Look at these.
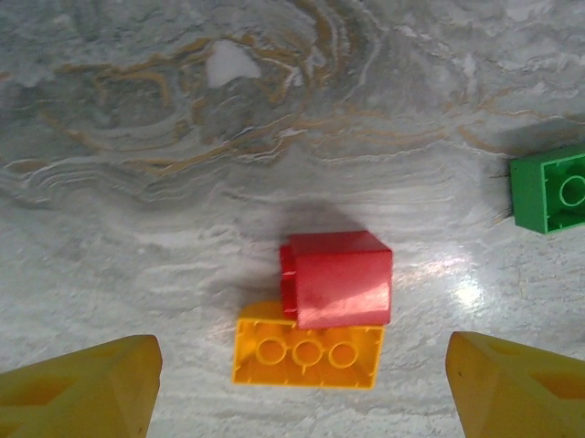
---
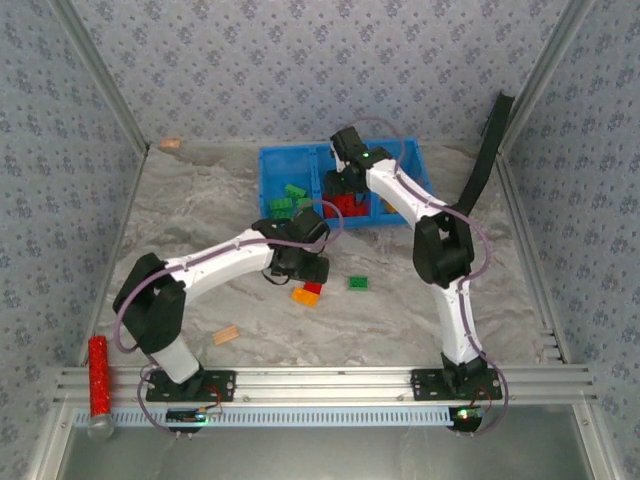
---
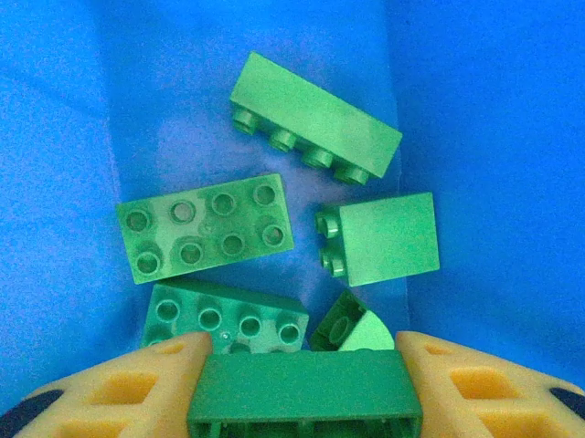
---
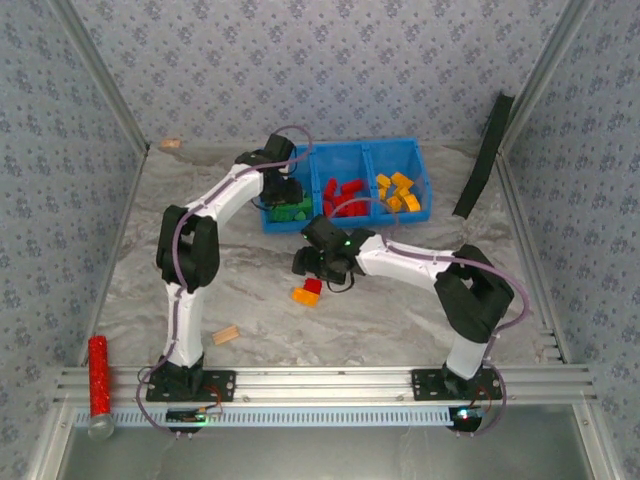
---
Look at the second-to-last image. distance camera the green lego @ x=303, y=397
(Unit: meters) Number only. 0.071
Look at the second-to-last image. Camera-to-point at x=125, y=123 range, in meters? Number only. 0.148
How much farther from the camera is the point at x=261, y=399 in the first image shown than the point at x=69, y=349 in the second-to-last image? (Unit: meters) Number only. 0.075
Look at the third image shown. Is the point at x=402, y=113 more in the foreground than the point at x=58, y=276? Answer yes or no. No
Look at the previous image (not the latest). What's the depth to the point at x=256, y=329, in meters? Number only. 0.142
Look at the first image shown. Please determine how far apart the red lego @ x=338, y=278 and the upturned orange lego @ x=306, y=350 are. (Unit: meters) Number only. 0.042
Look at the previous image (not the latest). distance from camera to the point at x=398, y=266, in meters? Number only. 0.139
